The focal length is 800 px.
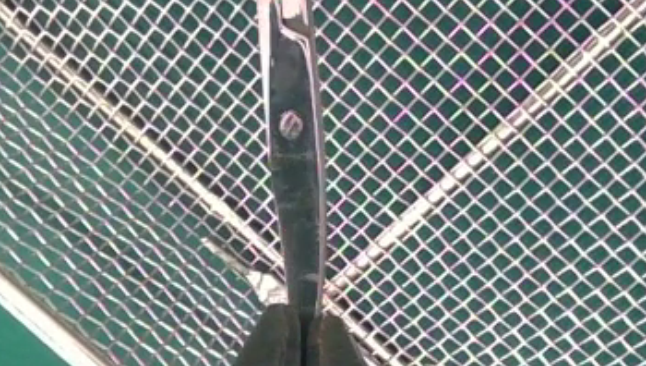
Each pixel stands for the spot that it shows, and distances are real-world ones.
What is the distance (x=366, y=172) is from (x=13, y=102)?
111mm

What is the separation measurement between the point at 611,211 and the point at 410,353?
0.241 ft

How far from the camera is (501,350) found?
0.762 ft

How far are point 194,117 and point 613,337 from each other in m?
0.134

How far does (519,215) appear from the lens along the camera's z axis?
21.5cm

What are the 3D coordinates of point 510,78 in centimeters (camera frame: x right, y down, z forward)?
(4.7, -2.6, 20.4)

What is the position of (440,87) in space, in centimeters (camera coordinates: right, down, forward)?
(3.0, -2.4, 20.9)

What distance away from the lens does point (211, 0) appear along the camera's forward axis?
0.219 m

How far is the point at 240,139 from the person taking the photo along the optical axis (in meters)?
0.230

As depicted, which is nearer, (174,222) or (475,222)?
(475,222)

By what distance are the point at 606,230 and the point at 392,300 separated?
0.208 ft

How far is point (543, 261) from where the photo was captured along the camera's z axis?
21.7 centimetres

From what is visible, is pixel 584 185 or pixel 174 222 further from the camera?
pixel 174 222

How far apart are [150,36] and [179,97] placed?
0.74 inches

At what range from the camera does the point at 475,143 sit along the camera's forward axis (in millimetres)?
212

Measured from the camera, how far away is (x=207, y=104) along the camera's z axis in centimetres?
22.8

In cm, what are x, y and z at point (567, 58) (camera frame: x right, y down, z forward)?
(6.0, -3.0, 19.8)

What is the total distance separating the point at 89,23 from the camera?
22.9 cm

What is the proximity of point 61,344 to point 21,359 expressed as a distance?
11.0cm

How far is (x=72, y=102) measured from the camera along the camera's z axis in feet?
0.789
